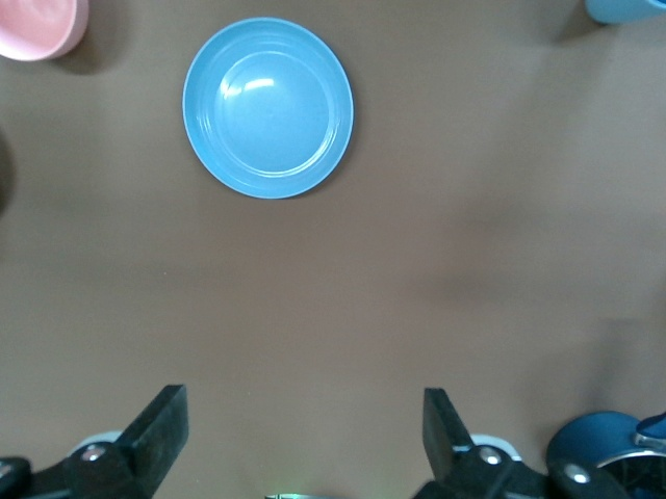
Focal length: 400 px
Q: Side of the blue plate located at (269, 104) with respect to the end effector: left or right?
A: left
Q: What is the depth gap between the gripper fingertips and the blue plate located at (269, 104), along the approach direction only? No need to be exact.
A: about 34 cm
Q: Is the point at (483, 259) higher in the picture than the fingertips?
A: yes
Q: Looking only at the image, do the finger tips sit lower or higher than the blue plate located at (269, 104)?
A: lower
